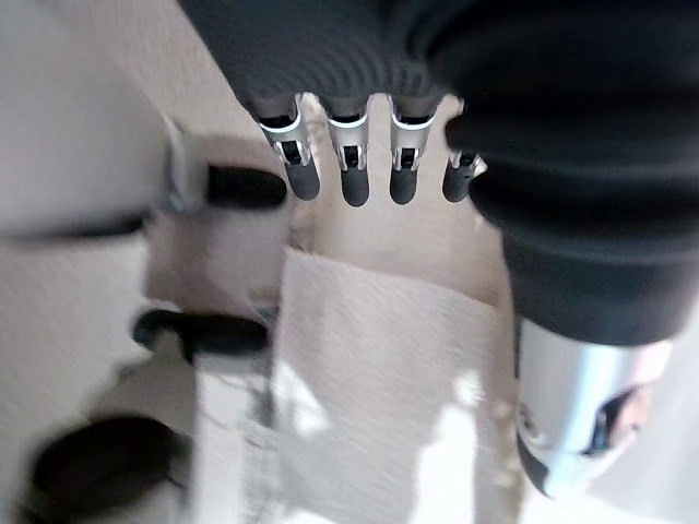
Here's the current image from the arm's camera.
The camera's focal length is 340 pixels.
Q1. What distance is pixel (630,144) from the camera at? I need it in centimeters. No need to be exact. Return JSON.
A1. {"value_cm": 6}

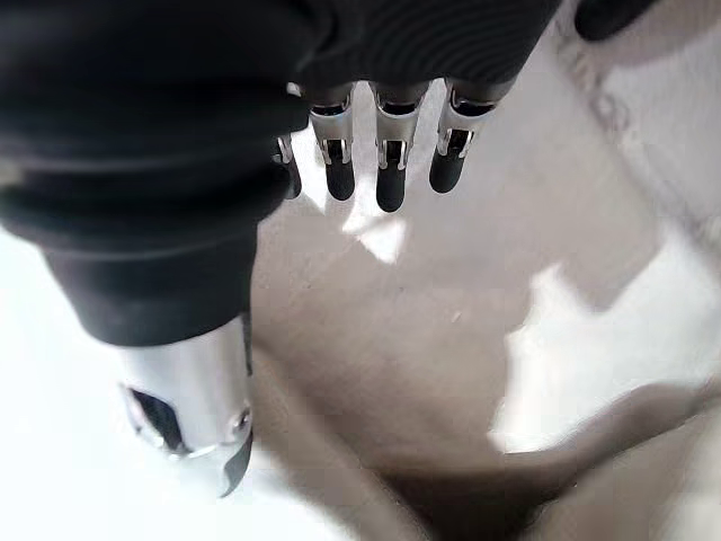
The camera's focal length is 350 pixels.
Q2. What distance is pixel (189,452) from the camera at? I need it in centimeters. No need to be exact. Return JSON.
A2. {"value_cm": 16}

